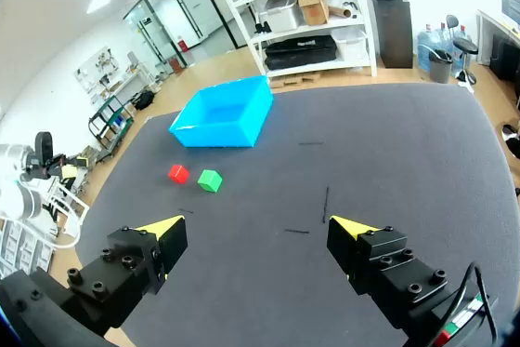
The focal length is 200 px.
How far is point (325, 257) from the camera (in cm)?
21.9
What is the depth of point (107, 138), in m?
3.13
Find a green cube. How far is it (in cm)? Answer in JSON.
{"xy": [210, 180], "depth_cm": 35.0}
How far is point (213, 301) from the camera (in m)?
0.22
